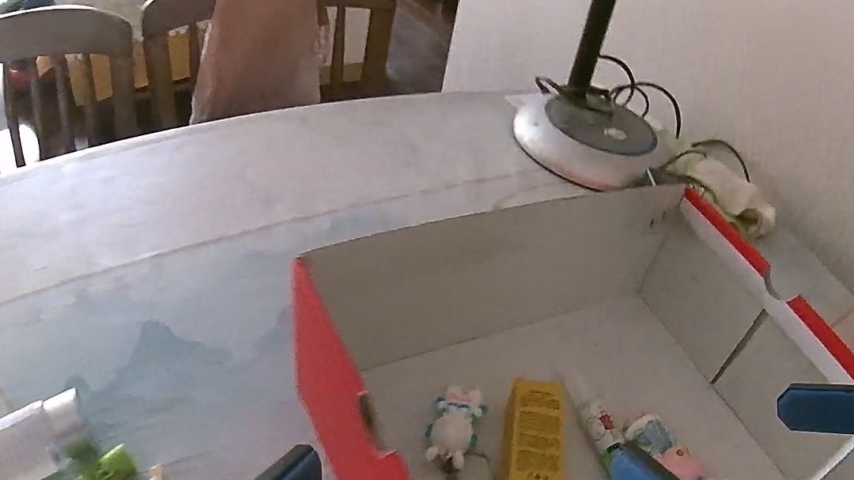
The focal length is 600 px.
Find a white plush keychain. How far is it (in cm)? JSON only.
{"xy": [459, 429], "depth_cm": 32.9}
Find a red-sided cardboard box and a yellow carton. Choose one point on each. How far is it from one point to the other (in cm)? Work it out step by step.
Red-sided cardboard box: pixel (348, 420), depth: about 25.0 cm
Yellow carton: pixel (535, 453), depth: about 31.0 cm
Difference across the image: about 9.2 cm
Depth difference = 31.0 - 25.0 = 6.0 cm
Straight-line distance = sqrt(difference across the image^2 + depth difference^2) = sqrt(9.2^2 + 6.0^2) = 11.0 cm
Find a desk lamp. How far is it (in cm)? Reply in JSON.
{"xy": [585, 135], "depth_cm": 57.5}
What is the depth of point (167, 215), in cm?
43.1
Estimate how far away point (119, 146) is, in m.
0.478
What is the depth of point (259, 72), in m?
0.905
